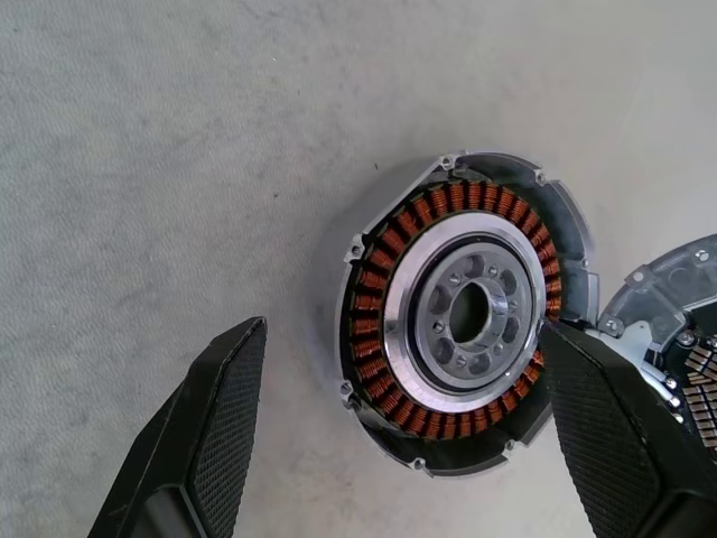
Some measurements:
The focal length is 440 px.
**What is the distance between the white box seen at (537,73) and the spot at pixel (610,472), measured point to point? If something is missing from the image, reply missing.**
missing

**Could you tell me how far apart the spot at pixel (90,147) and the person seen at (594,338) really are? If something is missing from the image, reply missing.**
missing

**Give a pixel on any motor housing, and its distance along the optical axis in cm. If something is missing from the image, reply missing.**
(458,326), 14.5 cm

